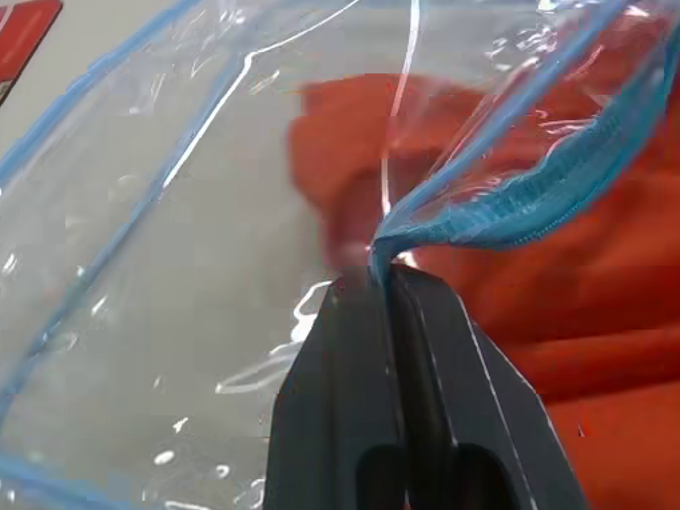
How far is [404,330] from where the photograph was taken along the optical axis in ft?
0.242

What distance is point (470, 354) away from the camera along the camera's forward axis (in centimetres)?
6.7

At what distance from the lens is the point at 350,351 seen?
0.220ft

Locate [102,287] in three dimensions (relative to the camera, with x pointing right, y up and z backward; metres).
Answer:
(-0.088, -0.012, -0.192)

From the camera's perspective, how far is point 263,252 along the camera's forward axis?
7.09 inches

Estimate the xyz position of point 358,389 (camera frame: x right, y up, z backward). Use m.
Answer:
(0.002, -0.016, -0.063)

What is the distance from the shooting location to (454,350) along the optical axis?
0.219ft

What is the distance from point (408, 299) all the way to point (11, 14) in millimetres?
459

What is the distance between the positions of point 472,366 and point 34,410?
0.154m

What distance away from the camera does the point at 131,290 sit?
0.187 m

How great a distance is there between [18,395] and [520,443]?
0.557ft

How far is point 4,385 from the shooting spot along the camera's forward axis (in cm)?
17.5

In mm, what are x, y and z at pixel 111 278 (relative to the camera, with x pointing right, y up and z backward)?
(-85, -9, -194)

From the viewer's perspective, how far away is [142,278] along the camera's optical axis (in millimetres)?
189

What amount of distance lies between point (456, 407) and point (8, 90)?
1.199 feet

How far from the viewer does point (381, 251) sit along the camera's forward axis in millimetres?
96
